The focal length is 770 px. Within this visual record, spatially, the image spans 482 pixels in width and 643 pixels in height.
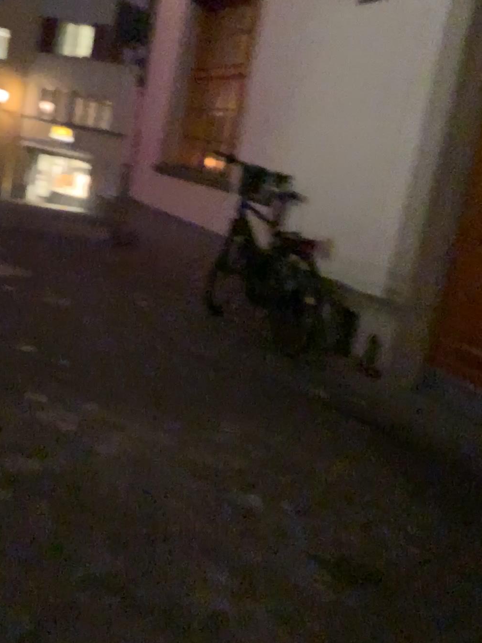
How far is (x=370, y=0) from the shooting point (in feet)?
15.2

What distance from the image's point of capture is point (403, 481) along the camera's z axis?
3.24 m

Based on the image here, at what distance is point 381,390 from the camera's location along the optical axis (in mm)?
4353

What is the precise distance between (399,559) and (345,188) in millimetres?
2711

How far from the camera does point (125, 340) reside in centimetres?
460

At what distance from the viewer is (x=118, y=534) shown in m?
2.42

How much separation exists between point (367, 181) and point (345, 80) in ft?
2.50

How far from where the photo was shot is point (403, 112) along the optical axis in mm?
4278

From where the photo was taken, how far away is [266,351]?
489 cm

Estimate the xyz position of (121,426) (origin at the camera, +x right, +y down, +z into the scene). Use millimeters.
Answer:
(-501, 440, 3295)

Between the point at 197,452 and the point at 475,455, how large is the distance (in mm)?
1331

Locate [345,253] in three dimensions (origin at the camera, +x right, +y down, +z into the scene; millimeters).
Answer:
(634, -413, 4664)

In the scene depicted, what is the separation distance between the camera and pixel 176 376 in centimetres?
412

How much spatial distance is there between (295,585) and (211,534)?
34 cm

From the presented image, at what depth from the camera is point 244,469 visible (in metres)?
3.08

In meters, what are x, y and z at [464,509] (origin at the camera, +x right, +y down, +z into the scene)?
(0.87, 0.73, 3.07)
